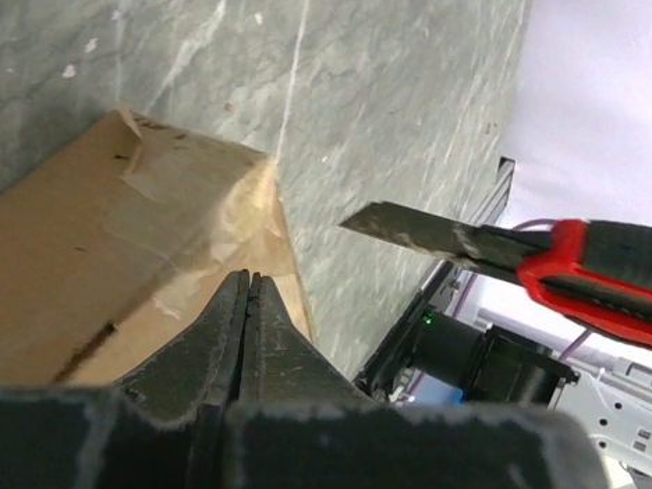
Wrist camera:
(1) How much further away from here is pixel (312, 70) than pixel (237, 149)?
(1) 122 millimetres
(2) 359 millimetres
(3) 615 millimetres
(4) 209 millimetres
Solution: 1
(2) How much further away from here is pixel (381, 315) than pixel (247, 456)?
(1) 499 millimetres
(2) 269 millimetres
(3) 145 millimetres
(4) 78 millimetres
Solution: 1
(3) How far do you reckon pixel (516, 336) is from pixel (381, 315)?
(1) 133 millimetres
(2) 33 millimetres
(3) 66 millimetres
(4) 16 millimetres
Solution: 1
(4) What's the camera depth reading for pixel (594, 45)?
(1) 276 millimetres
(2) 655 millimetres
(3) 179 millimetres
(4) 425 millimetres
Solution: 2
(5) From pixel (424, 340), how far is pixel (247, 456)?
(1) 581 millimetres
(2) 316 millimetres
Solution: 1
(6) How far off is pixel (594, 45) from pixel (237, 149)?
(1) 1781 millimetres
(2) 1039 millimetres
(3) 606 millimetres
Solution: 3
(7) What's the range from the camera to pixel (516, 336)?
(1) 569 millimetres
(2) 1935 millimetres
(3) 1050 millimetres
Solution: 1
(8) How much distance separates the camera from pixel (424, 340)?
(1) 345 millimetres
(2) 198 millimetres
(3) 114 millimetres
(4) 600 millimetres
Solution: 4
